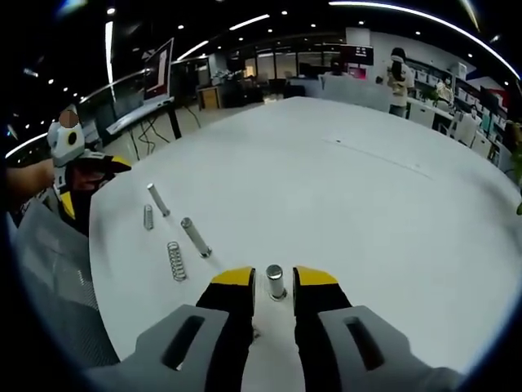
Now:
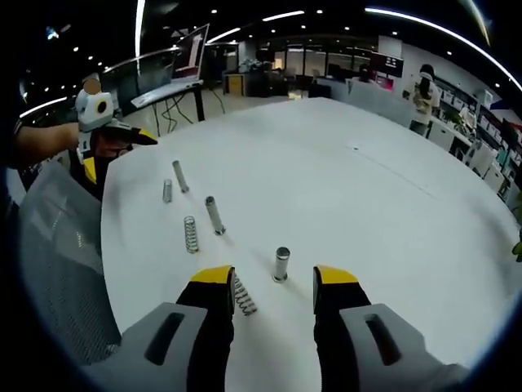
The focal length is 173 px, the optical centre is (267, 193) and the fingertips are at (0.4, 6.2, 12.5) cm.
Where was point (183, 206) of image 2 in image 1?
[165, 231]
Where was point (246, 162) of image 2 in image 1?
[225, 173]
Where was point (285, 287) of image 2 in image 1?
[285, 304]
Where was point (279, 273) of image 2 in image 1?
[276, 293]
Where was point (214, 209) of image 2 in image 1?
[193, 231]
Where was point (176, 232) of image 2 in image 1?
[162, 260]
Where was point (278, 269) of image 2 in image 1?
[274, 290]
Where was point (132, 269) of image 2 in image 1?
[124, 303]
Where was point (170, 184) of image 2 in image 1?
[150, 209]
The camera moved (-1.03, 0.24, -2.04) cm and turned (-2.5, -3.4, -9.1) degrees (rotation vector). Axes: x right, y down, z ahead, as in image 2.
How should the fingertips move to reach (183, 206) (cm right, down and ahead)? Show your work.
Match in image 1: (165, 231)
Lens distortion: too large to triangulate
Depth by eye ≈ 25.3 cm
Right of the camera ≈ -13.5 cm
Down from the camera ≈ 2.0 cm
Offset = (right, down, depth) - fingertips = (-13.5, 2.0, 25.3) - (0.4, 6.2, 12.5) = (-13.9, -4.2, 12.8) cm
Between the fingers? no
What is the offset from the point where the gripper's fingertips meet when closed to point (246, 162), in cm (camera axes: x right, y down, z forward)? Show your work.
Match in image 1: (225, 173)
Lens distortion: small
Corrected for the turn = (225, 173) rotated by (2.5, 3.4, 9.1) degrees = (240, 160)
Parallax in x = 240 - 246 = -6 px, too small to triangulate
Depth by eye ≈ 34.8 cm
Right of the camera ≈ -4.3 cm
Down from the camera ≈ -6.5 cm
Offset = (right, down, depth) - fingertips = (-4.3, -6.5, 34.8) - (0.4, 6.2, 12.5) = (-4.7, -12.7, 22.3) cm
Between the fingers? no
